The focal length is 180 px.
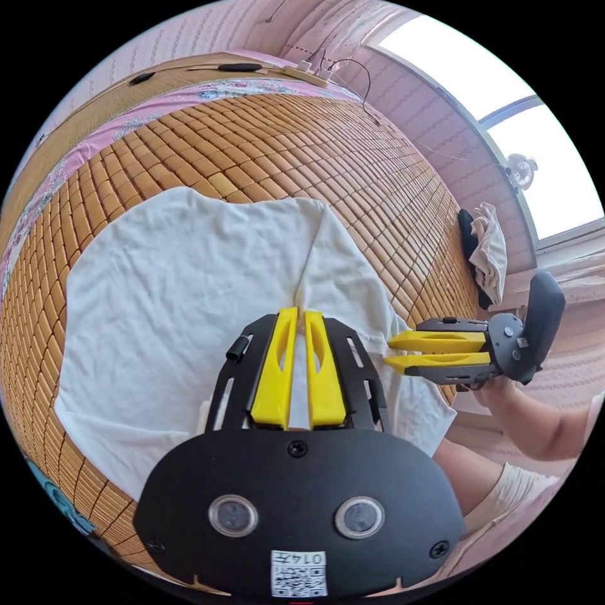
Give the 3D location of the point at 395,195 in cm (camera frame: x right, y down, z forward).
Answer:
(19.0, -22.2, 29.9)

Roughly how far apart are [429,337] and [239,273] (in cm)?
21.6

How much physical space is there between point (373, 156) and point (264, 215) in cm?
34.2

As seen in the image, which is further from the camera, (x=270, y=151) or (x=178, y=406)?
(x=270, y=151)

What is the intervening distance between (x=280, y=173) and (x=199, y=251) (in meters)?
0.15

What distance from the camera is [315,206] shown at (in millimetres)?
195

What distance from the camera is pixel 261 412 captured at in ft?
0.19

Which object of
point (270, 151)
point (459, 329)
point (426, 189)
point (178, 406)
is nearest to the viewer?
point (178, 406)

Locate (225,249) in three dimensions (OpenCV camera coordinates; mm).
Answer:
(-71, -50, 153)

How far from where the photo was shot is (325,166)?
0.23 meters

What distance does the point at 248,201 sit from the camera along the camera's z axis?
6.85 inches

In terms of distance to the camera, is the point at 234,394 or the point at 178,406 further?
the point at 178,406

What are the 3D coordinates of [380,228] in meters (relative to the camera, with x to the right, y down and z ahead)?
(0.122, -0.117, 0.251)

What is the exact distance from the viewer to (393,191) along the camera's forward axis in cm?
29.9

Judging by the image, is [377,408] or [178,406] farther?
[178,406]

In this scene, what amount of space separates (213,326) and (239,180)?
6.60 inches

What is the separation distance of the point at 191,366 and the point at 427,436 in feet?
1.28

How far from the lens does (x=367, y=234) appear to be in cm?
23.5

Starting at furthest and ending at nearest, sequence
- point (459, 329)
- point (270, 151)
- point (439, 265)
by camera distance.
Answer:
point (439, 265), point (270, 151), point (459, 329)

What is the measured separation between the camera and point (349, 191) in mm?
242

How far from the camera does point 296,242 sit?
0.598ft

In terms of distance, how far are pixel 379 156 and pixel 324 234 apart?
341mm

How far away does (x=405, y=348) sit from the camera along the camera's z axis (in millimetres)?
188
